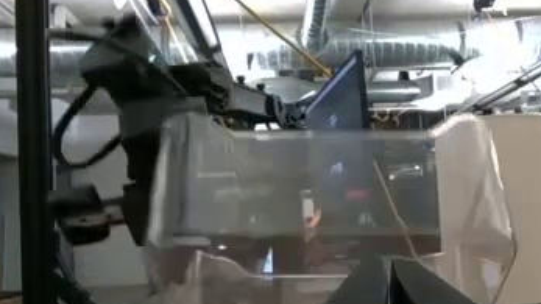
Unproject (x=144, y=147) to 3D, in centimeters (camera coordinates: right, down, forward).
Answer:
(-10.3, -0.3, 44.5)

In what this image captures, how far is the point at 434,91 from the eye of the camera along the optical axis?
490.8 cm

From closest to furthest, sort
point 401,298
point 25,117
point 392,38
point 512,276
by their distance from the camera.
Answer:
point 401,298 → point 512,276 → point 25,117 → point 392,38

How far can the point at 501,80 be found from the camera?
4.58 m

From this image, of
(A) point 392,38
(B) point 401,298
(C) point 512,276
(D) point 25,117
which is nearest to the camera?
(B) point 401,298

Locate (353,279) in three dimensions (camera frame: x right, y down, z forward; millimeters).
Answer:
(15, 23, 89)

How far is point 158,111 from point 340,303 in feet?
1.31

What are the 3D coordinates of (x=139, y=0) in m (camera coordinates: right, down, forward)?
(-0.906, -1.068, 3.847)

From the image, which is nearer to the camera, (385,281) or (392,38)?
(385,281)

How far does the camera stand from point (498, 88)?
4635 mm

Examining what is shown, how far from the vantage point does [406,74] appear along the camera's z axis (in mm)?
4964

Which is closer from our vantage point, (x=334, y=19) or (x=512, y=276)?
(x=512, y=276)

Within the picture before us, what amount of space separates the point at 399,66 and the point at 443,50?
0.40 metres

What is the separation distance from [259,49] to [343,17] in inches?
29.16

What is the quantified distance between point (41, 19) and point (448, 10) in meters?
3.87

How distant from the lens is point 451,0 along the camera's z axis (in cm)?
394.5

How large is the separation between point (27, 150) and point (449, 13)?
13.175 ft

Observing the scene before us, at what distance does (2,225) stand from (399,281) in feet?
19.72

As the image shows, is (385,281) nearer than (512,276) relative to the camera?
Yes

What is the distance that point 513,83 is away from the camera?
178.97 inches

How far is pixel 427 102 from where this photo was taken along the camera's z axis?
4.97 meters

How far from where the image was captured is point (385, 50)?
14.038 feet

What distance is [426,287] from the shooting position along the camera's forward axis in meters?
0.08
